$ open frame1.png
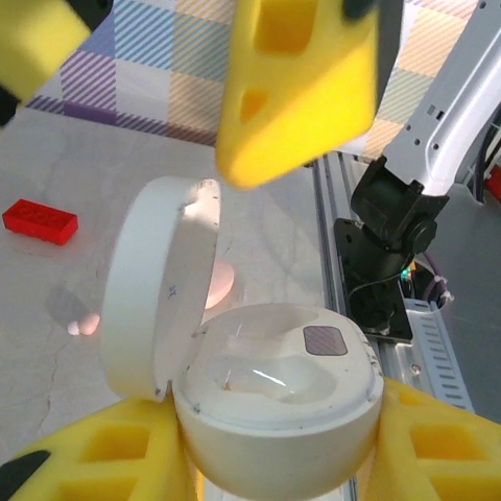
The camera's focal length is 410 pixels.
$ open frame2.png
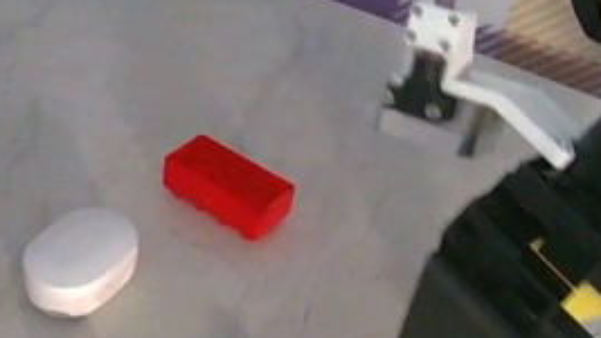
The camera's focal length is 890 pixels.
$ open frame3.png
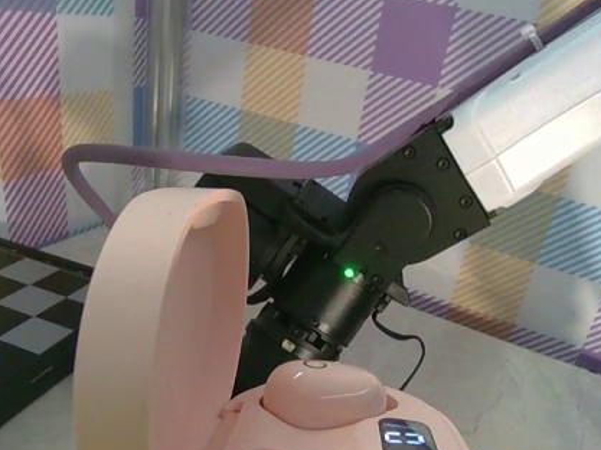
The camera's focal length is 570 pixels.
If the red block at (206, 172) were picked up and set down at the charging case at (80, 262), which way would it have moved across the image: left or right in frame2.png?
left
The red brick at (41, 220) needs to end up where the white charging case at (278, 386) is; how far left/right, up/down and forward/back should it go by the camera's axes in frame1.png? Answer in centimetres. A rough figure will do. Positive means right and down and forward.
(25, 5, -36)
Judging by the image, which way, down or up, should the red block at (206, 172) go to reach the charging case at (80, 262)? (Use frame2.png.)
down
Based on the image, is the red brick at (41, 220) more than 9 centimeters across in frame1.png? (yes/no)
no
